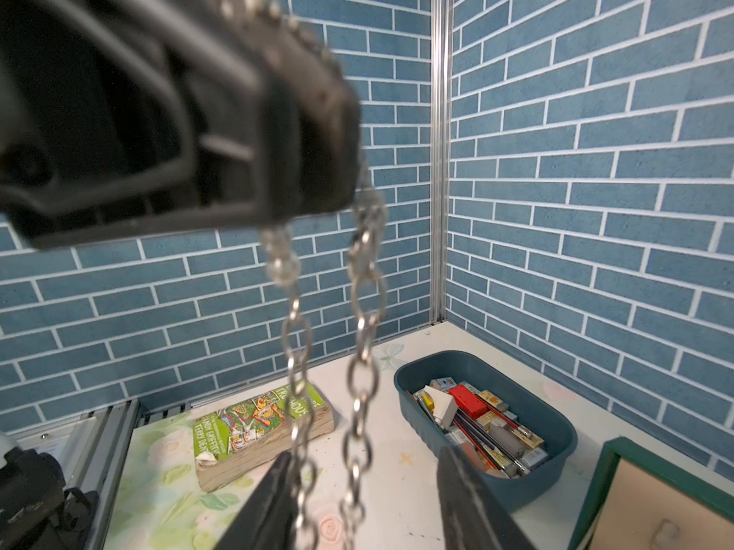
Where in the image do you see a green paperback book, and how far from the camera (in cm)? (x=259, y=425), 46.9 cm
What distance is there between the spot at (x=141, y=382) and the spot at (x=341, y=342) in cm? 42.3 cm
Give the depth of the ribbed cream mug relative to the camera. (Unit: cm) I can't spot any ribbed cream mug.
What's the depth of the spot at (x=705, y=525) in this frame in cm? 17.1 cm
